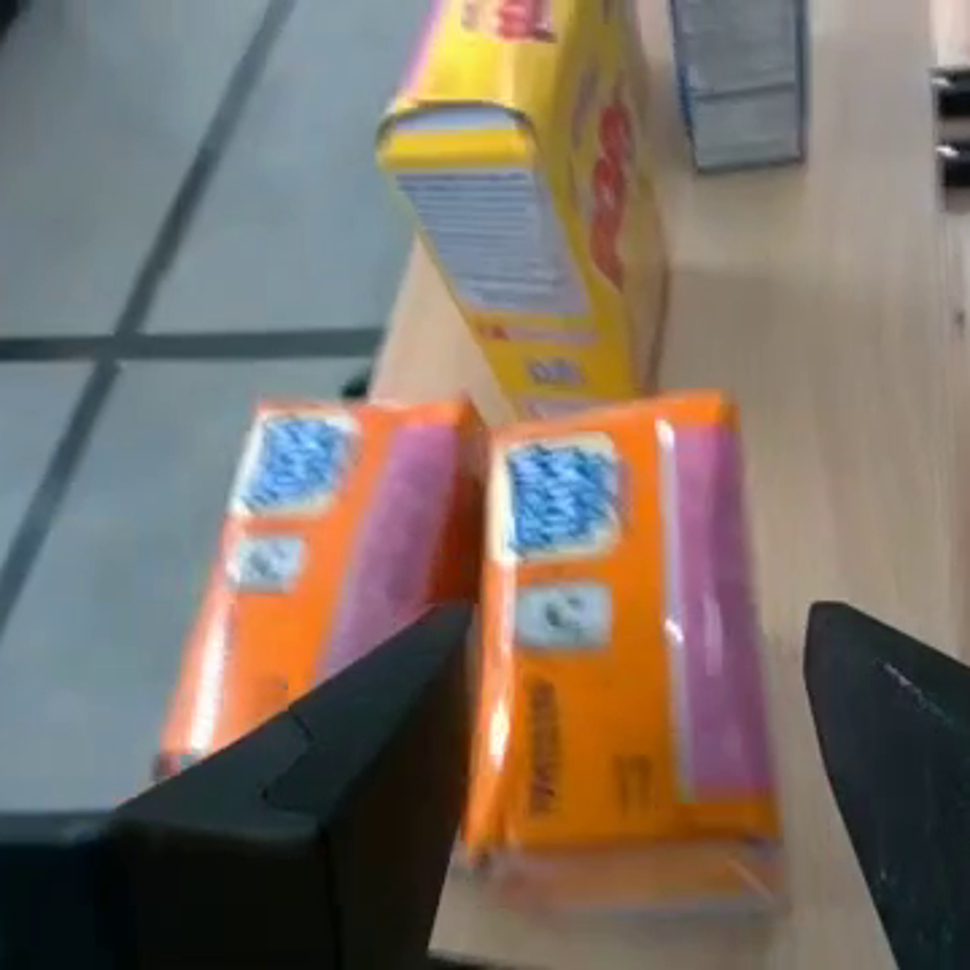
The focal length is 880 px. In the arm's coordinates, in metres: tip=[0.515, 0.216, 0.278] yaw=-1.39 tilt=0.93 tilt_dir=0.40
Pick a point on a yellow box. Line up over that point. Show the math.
Yellow box: pixel (510, 138)
Spot straight below the gripper: (668, 667)
Offset right in the picture ≈ -0.025 m
Offset up in the picture ≈ 0.114 m
Picture right, in the arm's axes = (cos(yaw), sin(yaw)) = (cos(-1.39), sin(-1.39)) = (0.180, -0.984)
Picture up, in the arm's axes = (-sin(yaw), cos(yaw)) = (0.984, 0.180)
Move = offset right · picture right + offset up · picture up = -0.025 · (0.180, -0.984) + 0.114 · (0.984, 0.180) = (0.108, 0.045) m
Target = tip + move = (0.515, 0.216) + (0.108, 0.045) = (0.623, 0.261) m
Length of the move = √(0.108² + 0.045²) = 0.117 m
Lined up already (within 0.02 m)? 0.117 ≥ 0.02, so no
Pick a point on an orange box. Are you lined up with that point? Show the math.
Orange box: pixel (348, 534)
Spot straight below the gripper: (668, 667)
Offset right in the picture ≈ -0.049 m
Offset up in the picture ≈ 0.026 m
Picture right, in the arm's axes = (cos(yaw), sin(yaw)) = (cos(-1.39), sin(-1.39)) = (0.180, -0.984)
Picture up, in the arm's axes = (-sin(yaw), cos(yaw)) = (0.984, 0.180)
Move = offset right · picture right + offset up · picture up = -0.049 · (0.180, -0.984) + 0.026 · (0.984, 0.180) = (0.017, 0.053) m
Target = tip + move = (0.515, 0.216) + (0.017, 0.053) = (0.532, 0.269) m
Length of the move = √(0.017² + 0.053²) = 0.056 m
Lined up (within 0.02 m)? 0.056 ≥ 0.02, so no
